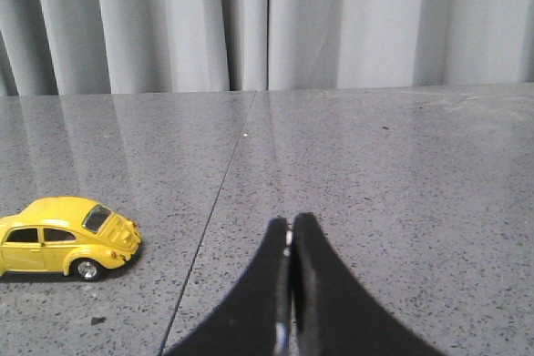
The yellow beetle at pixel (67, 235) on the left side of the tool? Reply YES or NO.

YES.

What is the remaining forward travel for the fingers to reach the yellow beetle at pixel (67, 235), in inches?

5.3

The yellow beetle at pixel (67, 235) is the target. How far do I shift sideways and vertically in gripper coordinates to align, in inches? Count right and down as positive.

-5.4, 3.4

